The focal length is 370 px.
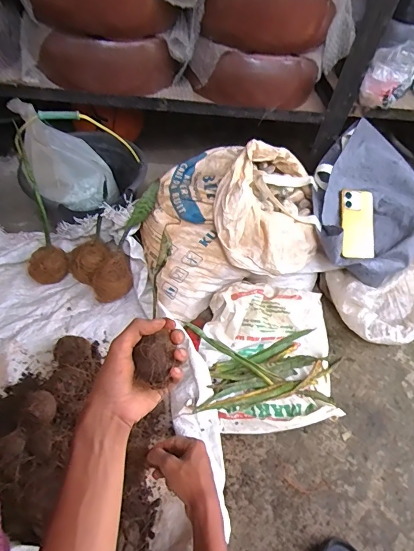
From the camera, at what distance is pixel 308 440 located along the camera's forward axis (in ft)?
2.387

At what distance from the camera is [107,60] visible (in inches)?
30.93

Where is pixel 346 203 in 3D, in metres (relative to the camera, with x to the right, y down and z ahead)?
(0.324, -0.168, 0.865)

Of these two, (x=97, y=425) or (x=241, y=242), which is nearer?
(x=97, y=425)

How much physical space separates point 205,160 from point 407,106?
1.806 feet

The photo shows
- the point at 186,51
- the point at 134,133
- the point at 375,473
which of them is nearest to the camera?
the point at 375,473

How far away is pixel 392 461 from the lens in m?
0.716

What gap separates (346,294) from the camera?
83.4 centimetres

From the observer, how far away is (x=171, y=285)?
2.632 feet

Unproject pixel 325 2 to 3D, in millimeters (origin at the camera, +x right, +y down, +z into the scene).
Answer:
(233, -537, 721)

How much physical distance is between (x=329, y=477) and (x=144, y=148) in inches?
40.79

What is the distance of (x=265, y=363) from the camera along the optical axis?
79.3 centimetres

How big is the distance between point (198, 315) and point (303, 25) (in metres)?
0.645

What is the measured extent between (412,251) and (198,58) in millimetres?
646

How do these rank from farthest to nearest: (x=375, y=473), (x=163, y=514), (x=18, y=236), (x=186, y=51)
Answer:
(x=18, y=236) > (x=186, y=51) > (x=375, y=473) > (x=163, y=514)

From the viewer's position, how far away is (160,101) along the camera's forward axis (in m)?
0.824

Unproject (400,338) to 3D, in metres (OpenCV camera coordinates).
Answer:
(0.436, 0.142, 0.844)

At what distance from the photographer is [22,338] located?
766mm

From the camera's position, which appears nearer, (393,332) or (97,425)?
(97,425)

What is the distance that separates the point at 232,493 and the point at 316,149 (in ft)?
2.621

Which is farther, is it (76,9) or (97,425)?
(76,9)

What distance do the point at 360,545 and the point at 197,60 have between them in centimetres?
98.3

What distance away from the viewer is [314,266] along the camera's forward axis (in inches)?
34.45
